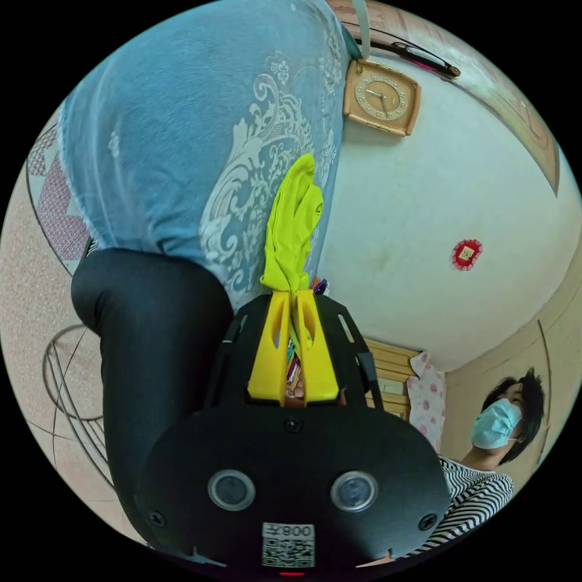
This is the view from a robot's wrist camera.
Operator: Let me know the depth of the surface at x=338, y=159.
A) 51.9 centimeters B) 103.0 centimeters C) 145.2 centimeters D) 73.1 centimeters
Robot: B
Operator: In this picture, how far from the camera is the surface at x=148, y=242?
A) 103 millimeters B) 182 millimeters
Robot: B
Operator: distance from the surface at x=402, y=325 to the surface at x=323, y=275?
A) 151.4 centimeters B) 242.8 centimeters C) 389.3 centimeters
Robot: A
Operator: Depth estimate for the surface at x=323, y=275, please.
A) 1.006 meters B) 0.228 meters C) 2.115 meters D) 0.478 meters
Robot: C
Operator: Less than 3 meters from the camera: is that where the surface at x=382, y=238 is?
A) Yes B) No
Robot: A
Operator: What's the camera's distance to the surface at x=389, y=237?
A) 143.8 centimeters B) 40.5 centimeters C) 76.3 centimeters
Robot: A
